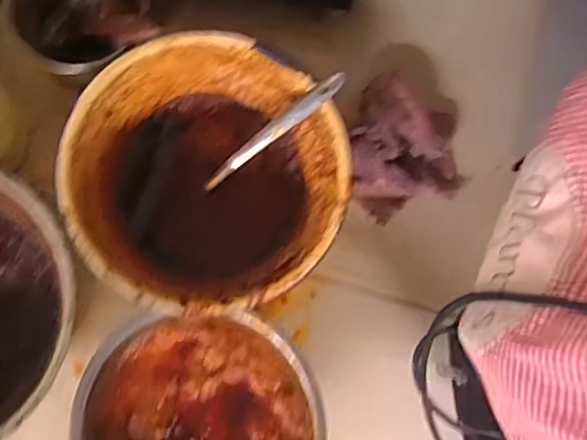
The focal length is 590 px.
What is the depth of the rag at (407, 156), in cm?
61.5
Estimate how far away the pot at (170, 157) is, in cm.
57.3
